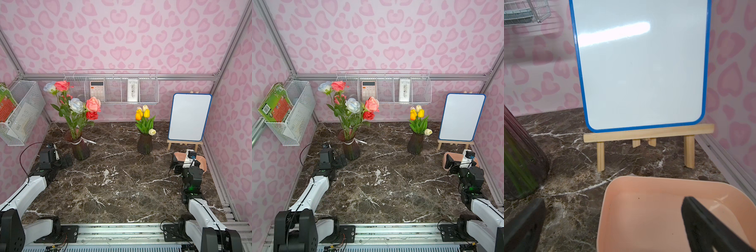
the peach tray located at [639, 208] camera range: 0.238 meters.
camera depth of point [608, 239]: 0.200 meters.
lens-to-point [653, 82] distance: 0.261 meters.
